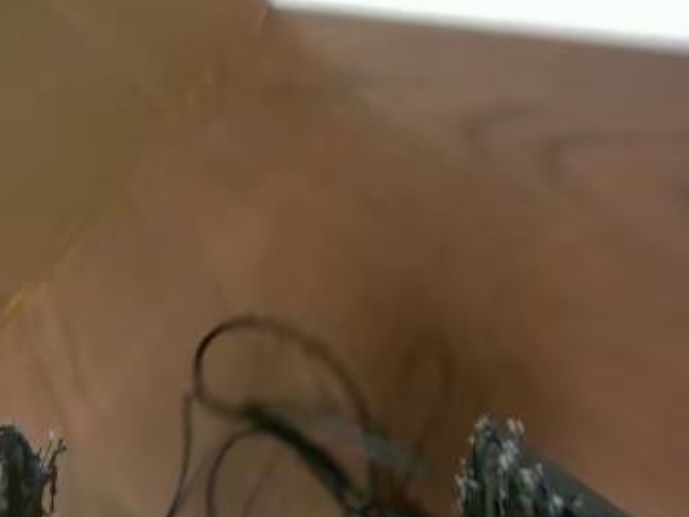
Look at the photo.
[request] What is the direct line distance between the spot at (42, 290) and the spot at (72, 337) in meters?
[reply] 0.181 m.
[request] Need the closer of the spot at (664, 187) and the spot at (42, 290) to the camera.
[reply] The spot at (664, 187).
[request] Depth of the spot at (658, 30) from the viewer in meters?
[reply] 0.489 m.
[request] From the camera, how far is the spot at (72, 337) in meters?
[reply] 0.769 m.
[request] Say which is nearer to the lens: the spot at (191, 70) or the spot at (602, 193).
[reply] The spot at (602, 193).
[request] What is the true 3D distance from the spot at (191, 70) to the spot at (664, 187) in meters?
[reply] 0.698 m.
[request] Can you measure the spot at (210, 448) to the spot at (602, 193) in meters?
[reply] 0.352 m.
